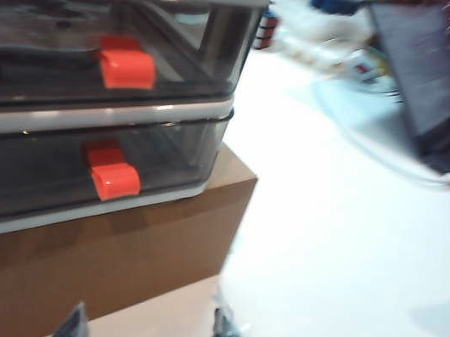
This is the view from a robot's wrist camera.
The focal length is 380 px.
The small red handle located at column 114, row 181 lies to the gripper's left.
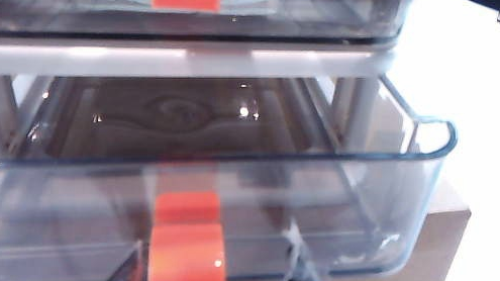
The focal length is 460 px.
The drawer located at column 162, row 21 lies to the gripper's left.
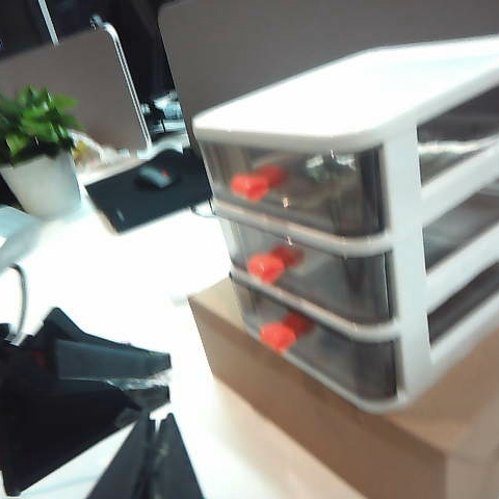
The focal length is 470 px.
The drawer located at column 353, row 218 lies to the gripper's right.
